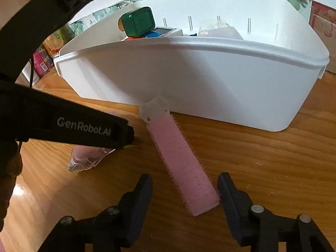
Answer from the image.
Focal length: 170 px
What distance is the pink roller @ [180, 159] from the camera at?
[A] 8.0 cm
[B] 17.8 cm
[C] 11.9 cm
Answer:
C
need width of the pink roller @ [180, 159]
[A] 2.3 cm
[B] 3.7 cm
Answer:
A
